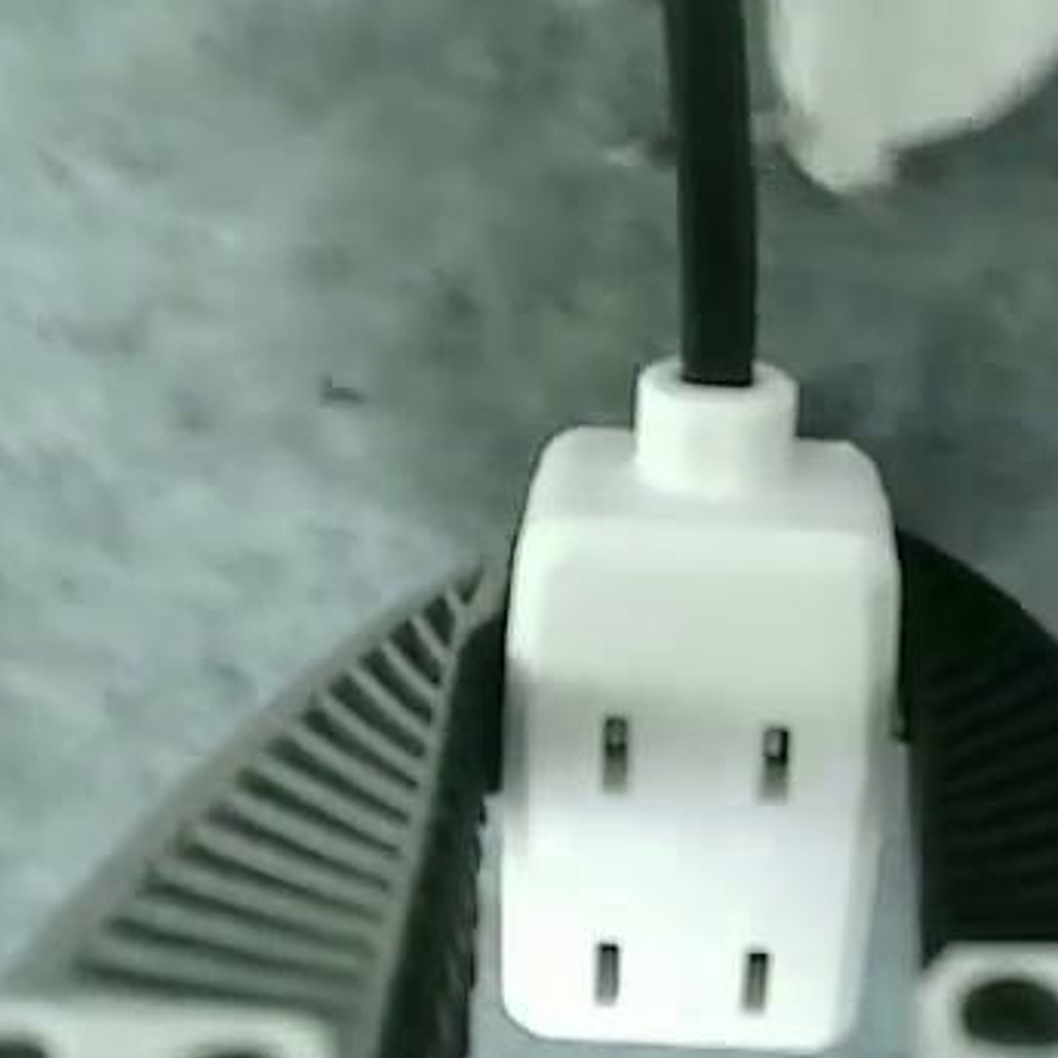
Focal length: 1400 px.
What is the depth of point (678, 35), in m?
0.084
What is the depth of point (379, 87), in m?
0.107
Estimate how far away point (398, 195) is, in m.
0.109
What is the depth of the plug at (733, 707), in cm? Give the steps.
True size ≈ 2.6 cm
Endpoints: (508, 697), (889, 715)
Size in the image = √((889 - 508)² + (715 - 697)²) = 381 px
Depth = focal length × true size / size in the image = 1400 × 2.6 / 381 = 9.6 cm
